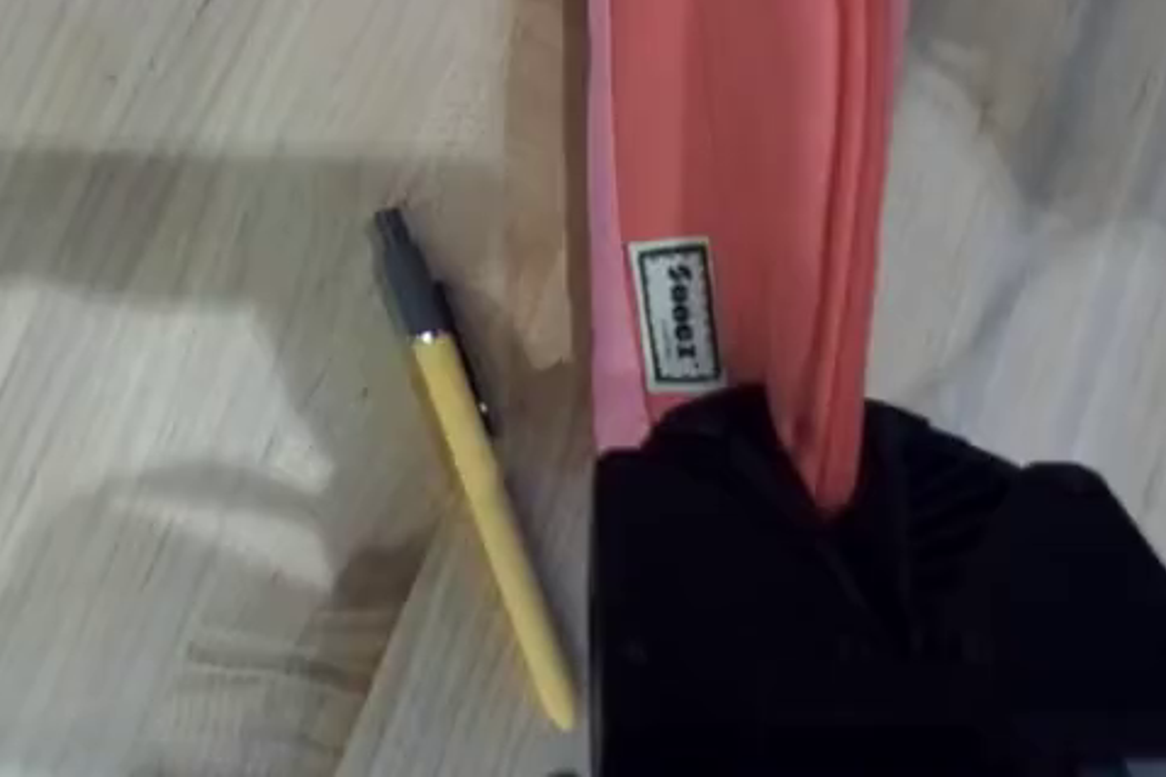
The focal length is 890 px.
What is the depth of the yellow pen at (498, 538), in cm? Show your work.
Real span ≈ 14.7 cm
Edges: (387, 211), (564, 730)
Apparent span = √((564 - 387)² + (730 - 211)²) = 548 px
Depth = focal length × real span / apparent span = 890 × 14.7 / 548 = 23.9 cm
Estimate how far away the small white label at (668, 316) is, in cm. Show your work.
Real span ≈ 1.6 cm
Edges: (641, 319), (711, 312)
Apparent span = √((711 - 641)² + (319 - 312)²) = 70 px
Depth = focal length × real span / apparent span = 890 × 1.6 / 70 = 20.3 cm
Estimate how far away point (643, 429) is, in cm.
20.1
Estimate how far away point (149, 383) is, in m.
0.207
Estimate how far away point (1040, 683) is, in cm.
11.4
